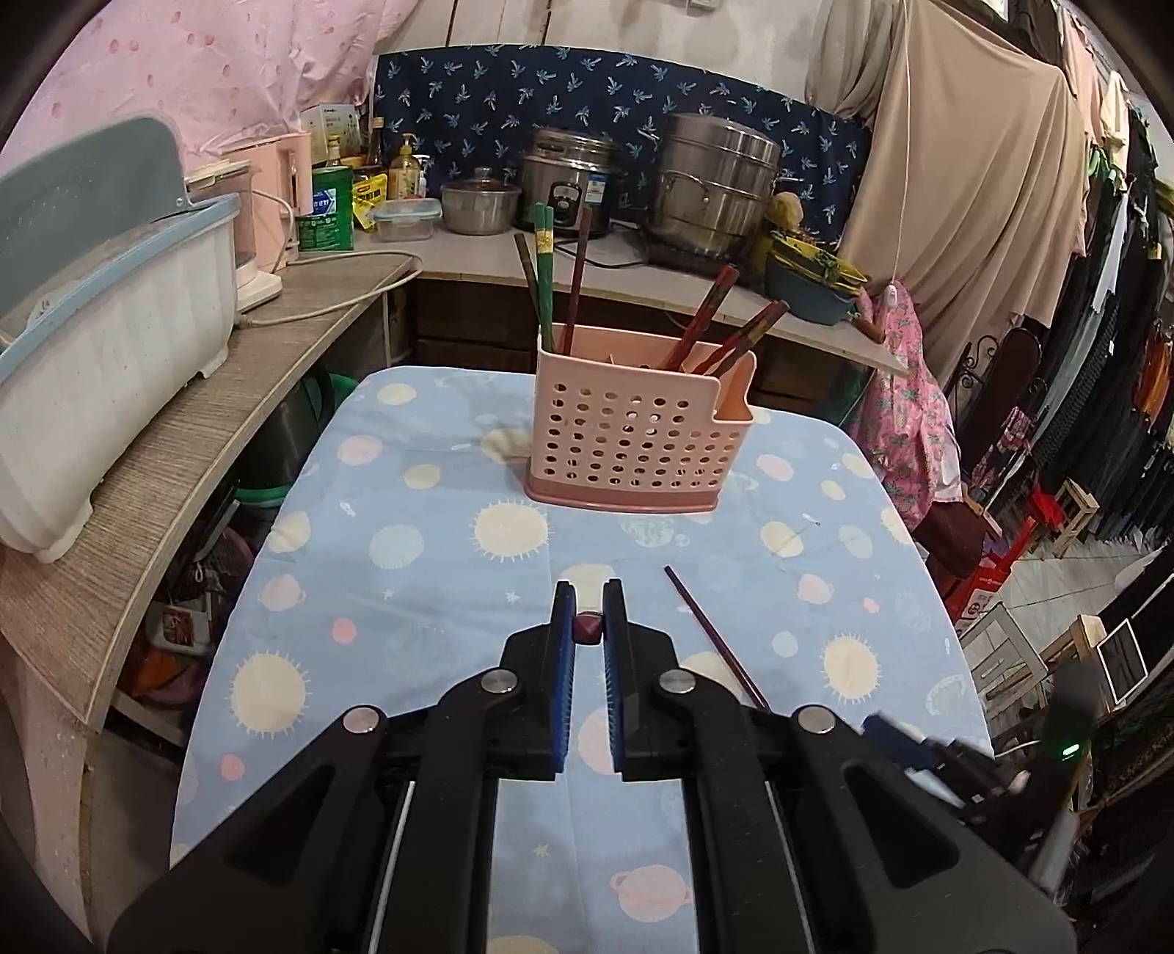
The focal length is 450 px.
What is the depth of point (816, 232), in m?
1.029
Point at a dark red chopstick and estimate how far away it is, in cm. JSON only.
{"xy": [711, 630], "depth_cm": 32.9}
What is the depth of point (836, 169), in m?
0.917
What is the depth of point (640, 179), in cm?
108.0
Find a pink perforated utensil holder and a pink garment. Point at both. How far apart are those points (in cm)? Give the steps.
Pink perforated utensil holder: pixel (629, 435), depth: about 35.6 cm
Pink garment: pixel (902, 428), depth: about 91.1 cm
Gap in the image plane: about 74.4 cm
Depth gap = 91.1 - 35.6 = 55.5 cm
Total distance = sqrt(gap in the image plane^2 + depth gap^2) = sqrt(74.4^2 + 55.5^2) = 92.8 cm
